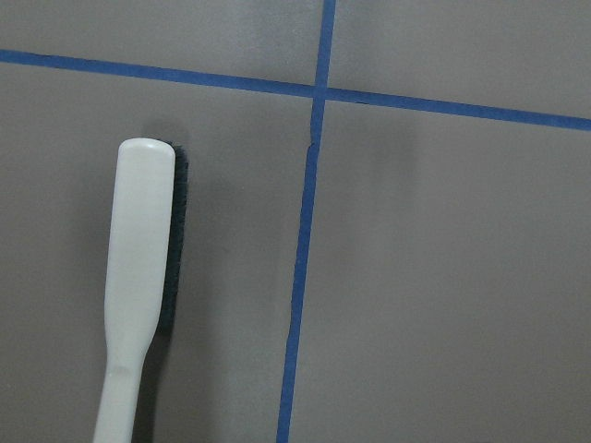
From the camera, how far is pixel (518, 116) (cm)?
35.7
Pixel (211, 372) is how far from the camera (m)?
0.351
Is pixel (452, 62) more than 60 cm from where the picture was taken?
No.
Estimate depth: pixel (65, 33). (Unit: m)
0.343
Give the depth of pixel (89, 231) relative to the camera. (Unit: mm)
346
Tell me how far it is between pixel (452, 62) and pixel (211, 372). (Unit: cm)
32.4
